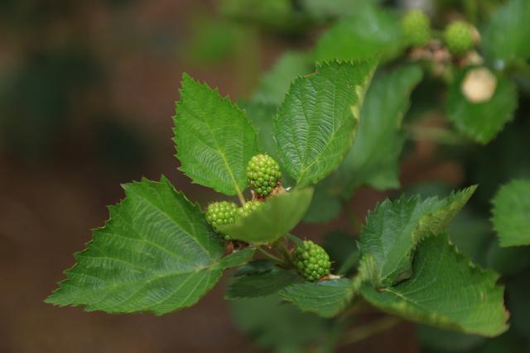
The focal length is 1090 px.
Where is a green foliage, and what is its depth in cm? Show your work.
Position in the image: (147, 255)
Endpoints: (46, 300), (209, 229)
Span in pixels = sqrt((209 - 46)^2 + (300 - 229)^2) = 178 px
Real span ≈ 6.0 cm
Distance from the camera = focal length * real span / span in pixels = 1090 * 6.0 / 178 = 36.7 cm
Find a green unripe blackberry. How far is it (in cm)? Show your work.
Position in the image: (262, 174)
Endpoints: (261, 154), (265, 195)
Span in pixels = sqrt((265 - 261)^2 + (195 - 154)^2) = 41 px
Real span ≈ 1.4 cm
Distance from the camera = focal length * real span / span in pixels = 1090 * 1.4 / 41 = 37.2 cm
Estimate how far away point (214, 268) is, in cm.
37.0
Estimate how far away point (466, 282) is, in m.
0.346
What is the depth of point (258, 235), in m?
0.343
